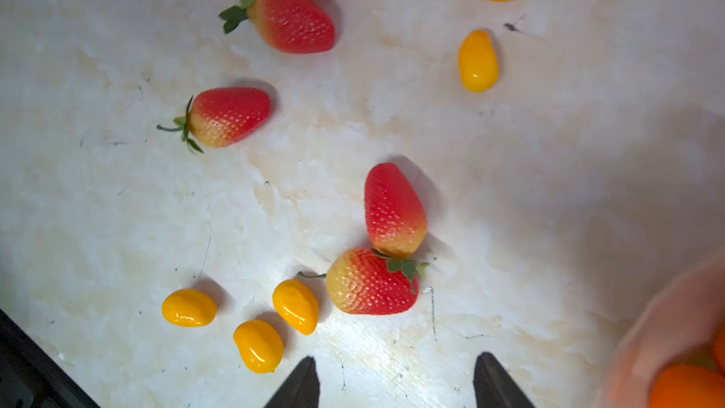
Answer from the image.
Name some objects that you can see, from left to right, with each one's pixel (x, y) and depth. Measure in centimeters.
1. yellow cherry tomato: [184, 307]; 21.3 cm
2. red strawberry: [219, 117]; 20.6 cm
3. yellow cherry tomato: [260, 347]; 20.6 cm
4. yellow cherry tomato: [295, 302]; 20.3 cm
5. red strawberry: [361, 281]; 18.4 cm
6. red strawberry: [396, 220]; 18.3 cm
7. yellow cherry tomato: [478, 61]; 18.9 cm
8. green fruit: [702, 356]; 16.8 cm

